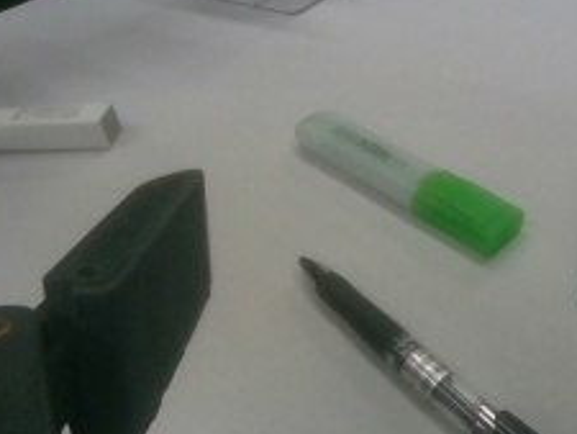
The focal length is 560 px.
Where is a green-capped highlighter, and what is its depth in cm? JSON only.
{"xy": [447, 199], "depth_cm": 22.5}
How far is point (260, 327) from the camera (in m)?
0.205
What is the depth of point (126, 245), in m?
0.073
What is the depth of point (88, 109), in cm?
30.7
